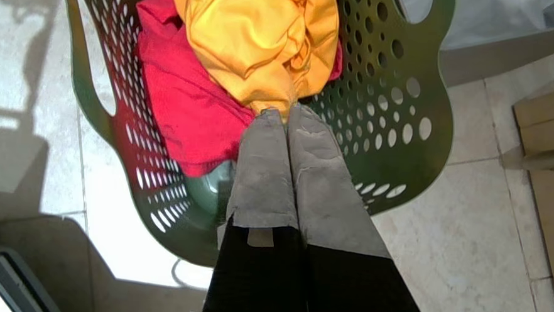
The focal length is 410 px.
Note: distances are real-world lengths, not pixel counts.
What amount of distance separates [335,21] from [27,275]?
414 millimetres

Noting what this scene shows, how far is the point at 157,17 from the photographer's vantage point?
49.7cm

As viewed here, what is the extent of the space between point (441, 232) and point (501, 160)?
0.165 metres

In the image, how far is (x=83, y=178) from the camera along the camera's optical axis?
0.585 meters

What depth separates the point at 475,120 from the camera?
2.316 feet

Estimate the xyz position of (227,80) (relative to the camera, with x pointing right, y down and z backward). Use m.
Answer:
(-0.054, -0.082, -0.435)

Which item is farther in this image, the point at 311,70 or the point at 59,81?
the point at 59,81

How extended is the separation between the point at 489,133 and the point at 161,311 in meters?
0.600

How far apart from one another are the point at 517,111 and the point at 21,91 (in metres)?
0.807

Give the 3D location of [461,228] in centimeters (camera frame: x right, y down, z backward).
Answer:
(29.6, 11.4, -67.6)

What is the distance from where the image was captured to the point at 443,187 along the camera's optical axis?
0.681 m

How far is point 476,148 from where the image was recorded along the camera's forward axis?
69.9 cm

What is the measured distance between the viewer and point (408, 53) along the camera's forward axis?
382 millimetres

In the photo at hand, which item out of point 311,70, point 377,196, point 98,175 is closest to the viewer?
point 377,196

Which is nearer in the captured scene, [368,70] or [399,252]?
[368,70]

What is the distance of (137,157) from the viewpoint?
0.343 metres

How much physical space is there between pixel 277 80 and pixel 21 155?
40.6 centimetres

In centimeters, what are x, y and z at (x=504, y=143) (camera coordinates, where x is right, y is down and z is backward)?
(38.5, -2.3, -70.9)

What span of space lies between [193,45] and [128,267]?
34.2 cm

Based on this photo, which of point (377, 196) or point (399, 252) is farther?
point (399, 252)

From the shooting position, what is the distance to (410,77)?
38.9cm

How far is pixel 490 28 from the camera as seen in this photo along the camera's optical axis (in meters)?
0.524

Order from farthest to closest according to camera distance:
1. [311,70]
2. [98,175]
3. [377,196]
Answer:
[98,175]
[311,70]
[377,196]
